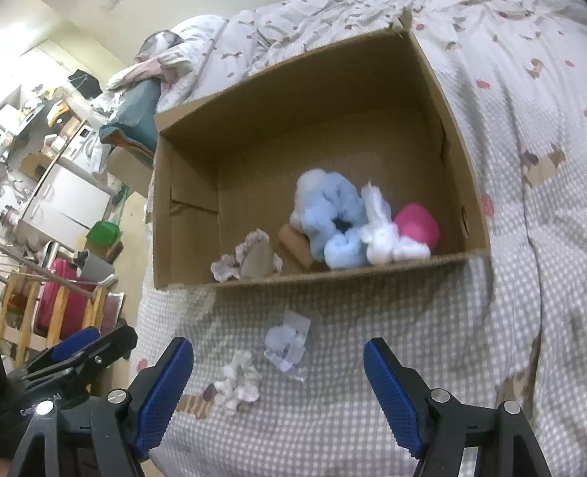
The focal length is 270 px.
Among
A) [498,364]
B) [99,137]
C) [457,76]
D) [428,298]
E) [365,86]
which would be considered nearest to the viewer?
[498,364]

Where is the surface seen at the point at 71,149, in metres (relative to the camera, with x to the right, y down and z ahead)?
(-2.251, -1.013, 1.996)

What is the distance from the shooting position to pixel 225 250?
33.3 centimetres

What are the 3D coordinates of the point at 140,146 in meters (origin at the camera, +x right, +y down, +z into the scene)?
(-0.361, -0.232, 0.553)

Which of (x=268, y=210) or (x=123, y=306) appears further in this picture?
(x=123, y=306)

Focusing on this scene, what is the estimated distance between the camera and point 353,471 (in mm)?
141

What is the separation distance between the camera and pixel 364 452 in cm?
14.8

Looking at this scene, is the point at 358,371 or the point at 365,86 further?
the point at 365,86

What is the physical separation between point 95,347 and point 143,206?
2.010 metres

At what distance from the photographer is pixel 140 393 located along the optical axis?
0.066 metres

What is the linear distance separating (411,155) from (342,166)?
0.242ft

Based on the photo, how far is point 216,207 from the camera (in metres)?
0.346

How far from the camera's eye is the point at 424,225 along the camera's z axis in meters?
0.207

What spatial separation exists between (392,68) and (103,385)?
5.847ft

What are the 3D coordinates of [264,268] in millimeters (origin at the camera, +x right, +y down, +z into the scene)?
(-30, 31, 280)

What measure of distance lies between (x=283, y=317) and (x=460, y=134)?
0.696 feet

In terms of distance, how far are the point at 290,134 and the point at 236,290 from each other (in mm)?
194

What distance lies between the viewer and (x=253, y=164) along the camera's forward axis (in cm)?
33.5

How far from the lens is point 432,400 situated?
65mm

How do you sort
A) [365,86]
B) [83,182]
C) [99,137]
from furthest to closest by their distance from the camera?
1. [83,182]
2. [99,137]
3. [365,86]

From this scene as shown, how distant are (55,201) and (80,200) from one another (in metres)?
0.290

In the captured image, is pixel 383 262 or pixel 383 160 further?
pixel 383 160

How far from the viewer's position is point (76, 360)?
4.38 inches
